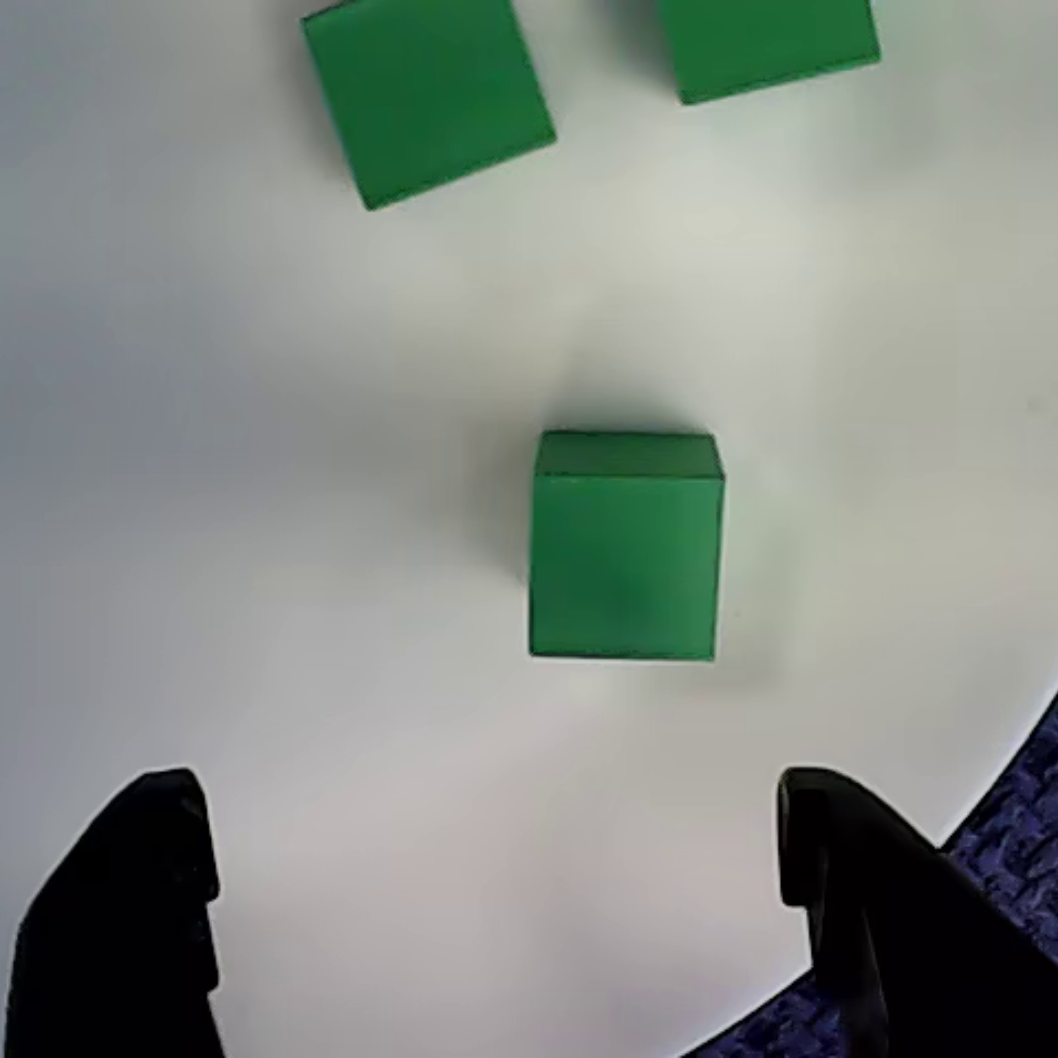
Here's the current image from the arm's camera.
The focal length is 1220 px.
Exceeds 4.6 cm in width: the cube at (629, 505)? Nope
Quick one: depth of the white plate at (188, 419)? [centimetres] 14.0
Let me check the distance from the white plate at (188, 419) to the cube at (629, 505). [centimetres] 5.6
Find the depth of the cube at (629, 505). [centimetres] 12.8
